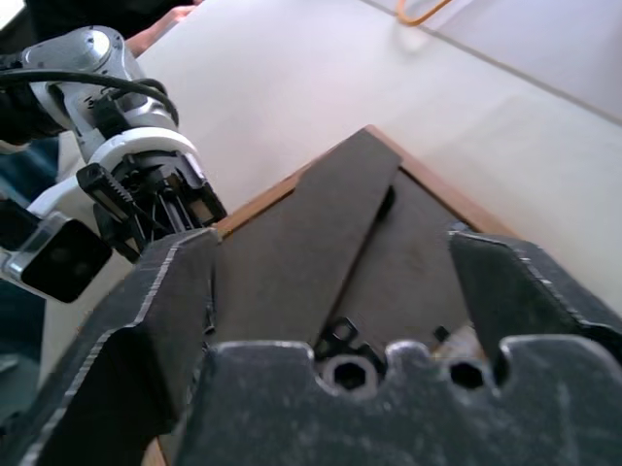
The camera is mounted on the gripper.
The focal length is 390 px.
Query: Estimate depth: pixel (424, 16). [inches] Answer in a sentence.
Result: From the viewpoint of this photo, pixel (424, 16) is 11.5 in away.
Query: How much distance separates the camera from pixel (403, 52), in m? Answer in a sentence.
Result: Measured from the camera, pixel (403, 52) is 0.285 m away.
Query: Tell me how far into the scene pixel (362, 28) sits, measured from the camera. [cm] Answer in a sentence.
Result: Pixel (362, 28) lies at roughly 33.0 cm from the camera.
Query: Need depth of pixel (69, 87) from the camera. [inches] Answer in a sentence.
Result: Pixel (69, 87) sits 9.3 in from the camera.
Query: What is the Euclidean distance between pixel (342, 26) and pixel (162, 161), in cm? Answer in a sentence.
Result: The distance of pixel (342, 26) from pixel (162, 161) is about 24.0 cm.
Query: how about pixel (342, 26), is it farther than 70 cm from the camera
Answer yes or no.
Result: No.
